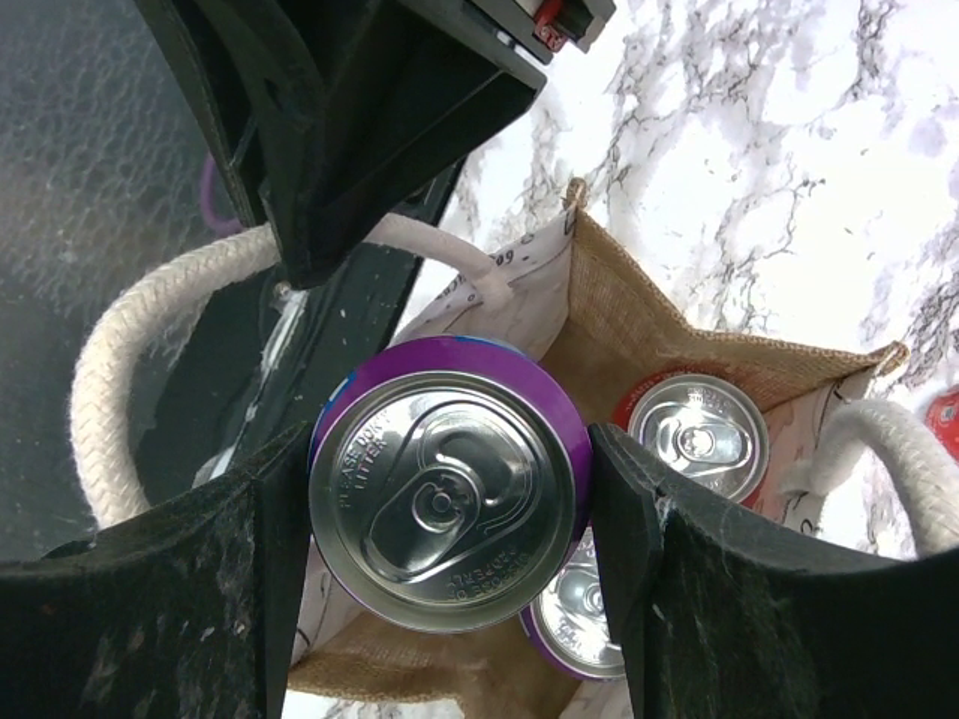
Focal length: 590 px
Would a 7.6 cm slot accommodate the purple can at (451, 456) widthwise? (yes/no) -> Yes.
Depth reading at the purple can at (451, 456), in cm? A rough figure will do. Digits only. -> 12
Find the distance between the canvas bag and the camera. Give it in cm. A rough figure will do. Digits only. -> 32
